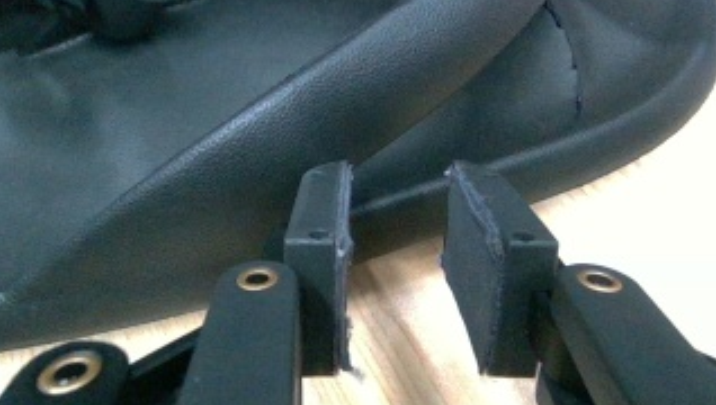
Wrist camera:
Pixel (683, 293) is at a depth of 0.136 metres.
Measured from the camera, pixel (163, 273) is 0.098 metres away.
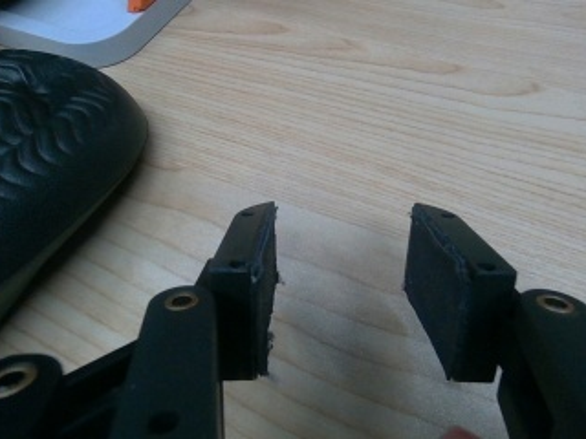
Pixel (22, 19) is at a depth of 0.183 metres.
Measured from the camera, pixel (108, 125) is 0.131 metres away.
